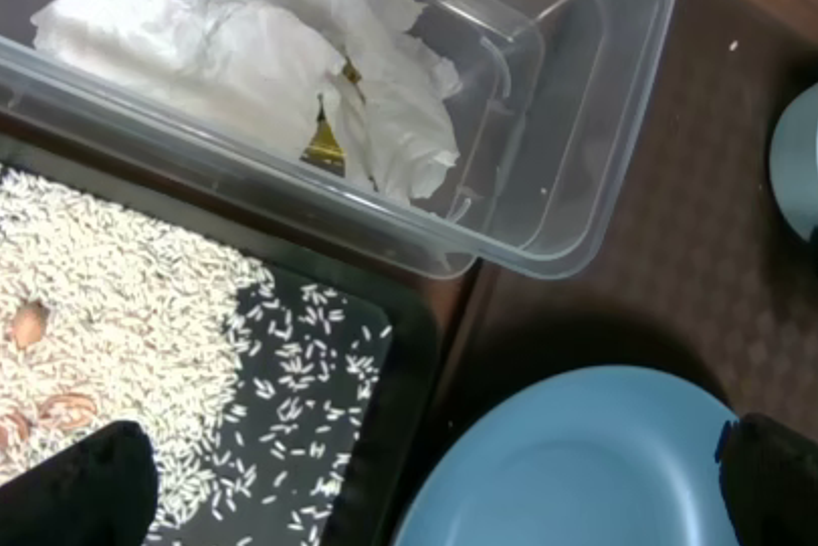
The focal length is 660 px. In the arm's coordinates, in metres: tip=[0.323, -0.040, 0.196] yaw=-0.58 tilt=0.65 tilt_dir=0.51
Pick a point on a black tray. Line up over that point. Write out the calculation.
Black tray: pixel (358, 524)
Where the gripper would land: (277, 345)
Offset right in the image ≈ 0.038 m
Offset up in the image ≈ -0.079 m
Image right, in the arm's axes = (cos(yaw), sin(yaw)) = (cos(-0.58), sin(-0.58)) = (0.836, -0.548)
Image up, in the arm's axes = (-sin(yaw), cos(yaw)) = (0.548, 0.836)
Move = offset right * image right + offset up * image up = 0.038 * (0.836, -0.548) + (-0.079) * (0.548, 0.836) = (-0.012, -0.087) m
Goal = tip + move = (0.323, -0.040) + (-0.012, -0.087) = (0.311, -0.127) m
Distance to move = sqrt((-0.012)^2 + (-0.087)^2) = 0.088 m
Lined up before the move (within 0.02 m)? 0.088 >= 0.02, so no
